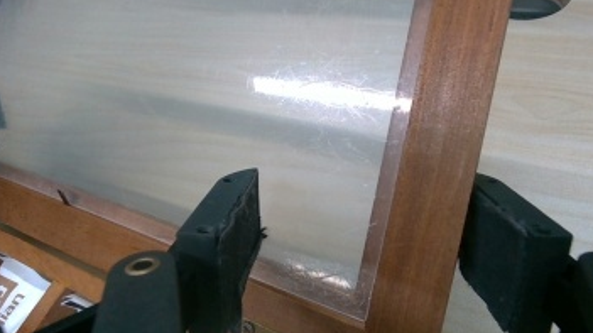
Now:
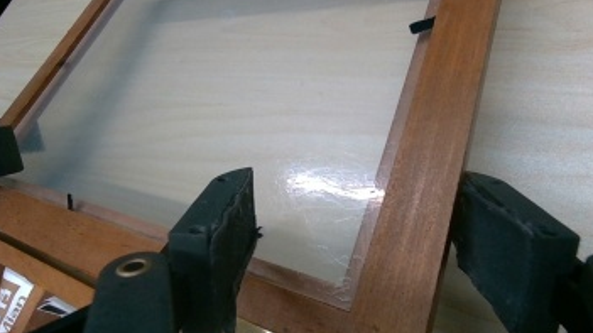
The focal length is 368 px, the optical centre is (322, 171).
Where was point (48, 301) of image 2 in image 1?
[68, 298]
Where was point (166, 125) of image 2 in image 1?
[171, 145]
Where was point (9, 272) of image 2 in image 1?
[6, 269]
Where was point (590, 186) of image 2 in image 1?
hidden
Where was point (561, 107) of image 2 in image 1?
[530, 177]
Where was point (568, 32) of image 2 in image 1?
[536, 119]
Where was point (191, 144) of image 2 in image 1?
[196, 166]
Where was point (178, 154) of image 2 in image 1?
[181, 173]
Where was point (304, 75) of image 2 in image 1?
[312, 118]
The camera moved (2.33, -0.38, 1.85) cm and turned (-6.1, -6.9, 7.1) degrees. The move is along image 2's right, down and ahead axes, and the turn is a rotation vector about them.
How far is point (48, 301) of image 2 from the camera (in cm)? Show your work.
In image 1: (68, 298)
Lens distortion: small
With the camera's turn undone = (68, 298) rotated by (6.1, 6.9, -7.1) degrees = (149, 273)
Parallax in x = 149 - 48 = 101 px
Pixels from centre = 149 - 322 = -173 px
Depth = (focal length · move right - pixels from centre · move ahead) / parallax = (368 · 2.33 - (-173) · 1.85) / 101 = (857.44 - (-320.05)) / 101 = 1177.49 / 101 = 11.7 cm
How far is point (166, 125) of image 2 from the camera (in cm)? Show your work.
In image 1: (171, 145)
Lens distortion: small
With the camera's turn undone = (171, 145) rotated by (6.1, 6.9, -7.1) degrees = (215, 123)
Parallax in x = 215 - 166 = 49 px
Pixels from centre = 215 - 322 = -107 px
Depth = (focal length · move right - pixels from centre · move ahead) / parallax = (368 · 2.33 - (-107) · 1.85) / 49 = (857.44 - (-197.95)) / 49 = 1055.39 / 49 = 21.5 cm
